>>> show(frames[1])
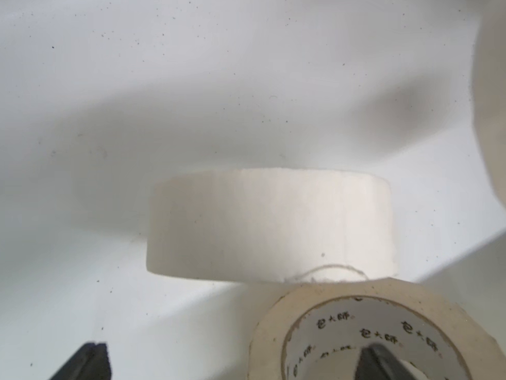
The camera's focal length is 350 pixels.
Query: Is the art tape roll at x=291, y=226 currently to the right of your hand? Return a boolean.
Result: True
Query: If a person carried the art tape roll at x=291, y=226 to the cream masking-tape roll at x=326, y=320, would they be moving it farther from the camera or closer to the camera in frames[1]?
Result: Farther
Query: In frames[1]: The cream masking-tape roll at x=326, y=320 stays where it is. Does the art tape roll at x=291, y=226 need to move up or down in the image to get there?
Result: Down
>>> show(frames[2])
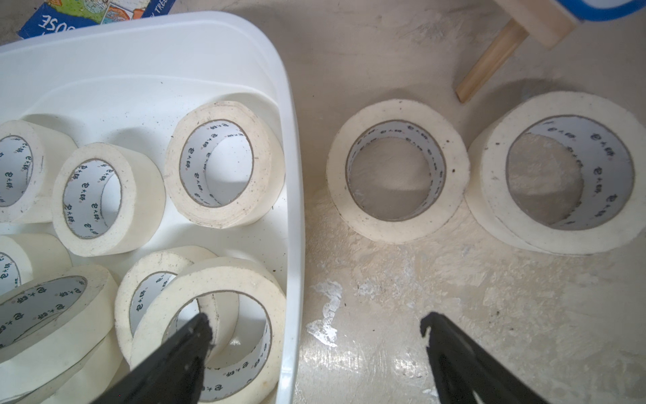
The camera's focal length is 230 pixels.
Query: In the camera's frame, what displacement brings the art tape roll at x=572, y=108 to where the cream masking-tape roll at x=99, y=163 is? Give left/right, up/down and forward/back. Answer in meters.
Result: Left 0.443 m, down 0.026 m, forward 0.086 m
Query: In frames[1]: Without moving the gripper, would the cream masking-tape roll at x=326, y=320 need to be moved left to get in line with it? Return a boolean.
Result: True
